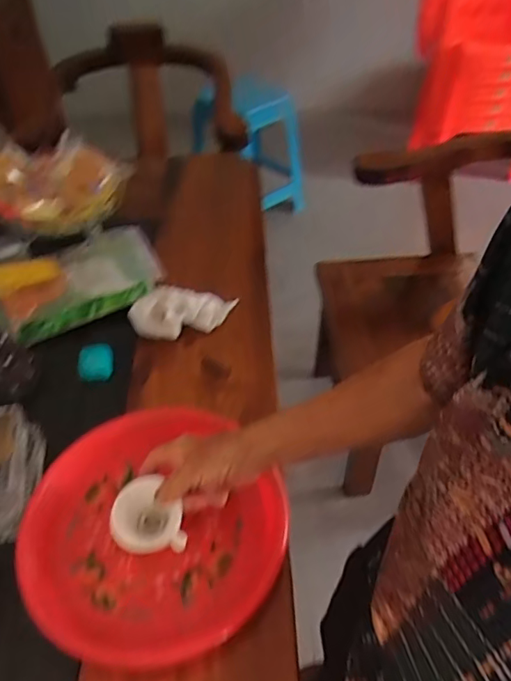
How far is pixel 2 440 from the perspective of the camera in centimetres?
59.5

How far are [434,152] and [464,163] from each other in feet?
0.31

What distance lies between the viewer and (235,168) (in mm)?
1086

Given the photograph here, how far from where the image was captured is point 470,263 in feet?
4.73

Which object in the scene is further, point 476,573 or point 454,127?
point 454,127

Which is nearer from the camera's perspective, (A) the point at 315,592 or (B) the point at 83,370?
(B) the point at 83,370

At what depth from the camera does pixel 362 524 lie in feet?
4.07

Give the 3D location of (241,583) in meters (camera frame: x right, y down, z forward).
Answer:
(-0.012, 0.221, 0.488)

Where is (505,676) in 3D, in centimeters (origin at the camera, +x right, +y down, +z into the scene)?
(11.1, 15.0, 23.9)

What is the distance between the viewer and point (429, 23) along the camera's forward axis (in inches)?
88.05

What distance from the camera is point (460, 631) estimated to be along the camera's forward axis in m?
0.26

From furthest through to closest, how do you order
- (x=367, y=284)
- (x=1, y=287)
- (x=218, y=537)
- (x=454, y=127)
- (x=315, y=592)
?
1. (x=454, y=127)
2. (x=367, y=284)
3. (x=315, y=592)
4. (x=1, y=287)
5. (x=218, y=537)

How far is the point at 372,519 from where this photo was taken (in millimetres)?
1250

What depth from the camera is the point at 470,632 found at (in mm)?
253

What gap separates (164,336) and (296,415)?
0.30 m

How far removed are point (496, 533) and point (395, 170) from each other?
1.04 m

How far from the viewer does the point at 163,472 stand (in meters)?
0.54

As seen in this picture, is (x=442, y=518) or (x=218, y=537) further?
(x=218, y=537)

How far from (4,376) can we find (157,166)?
508 millimetres

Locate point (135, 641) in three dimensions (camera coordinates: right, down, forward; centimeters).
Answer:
(-10.3, 25.9, 46.2)

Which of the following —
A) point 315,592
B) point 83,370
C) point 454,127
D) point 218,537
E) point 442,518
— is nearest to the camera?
point 442,518

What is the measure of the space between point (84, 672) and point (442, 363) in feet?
1.23

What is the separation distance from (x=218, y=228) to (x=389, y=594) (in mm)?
923
